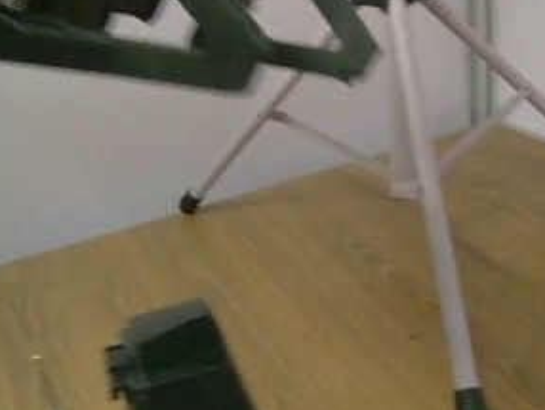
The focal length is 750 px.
<question>Which object has the greater depth, the spot at pixel (378, 201) or the spot at pixel (180, 317)?</question>
<answer>The spot at pixel (378, 201).</answer>
<question>How far into the scene is the spot at pixel (305, 71), counting from the camera? [centimetres]</question>
<answer>Roughly 27.0 centimeters.</answer>
<question>ok so the spot at pixel (483, 14) and the spot at pixel (199, 227), which one is further away from the camera in this shot</question>
<answer>The spot at pixel (483, 14).</answer>
